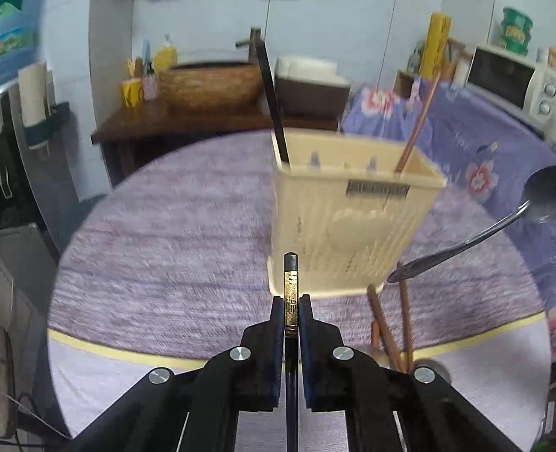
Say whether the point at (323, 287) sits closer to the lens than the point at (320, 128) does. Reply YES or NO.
YES
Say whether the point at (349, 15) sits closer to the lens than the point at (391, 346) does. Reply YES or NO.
NO
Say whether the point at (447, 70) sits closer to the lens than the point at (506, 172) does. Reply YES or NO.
NO
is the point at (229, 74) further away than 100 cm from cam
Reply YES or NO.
NO
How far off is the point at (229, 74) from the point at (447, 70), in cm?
97.0 cm
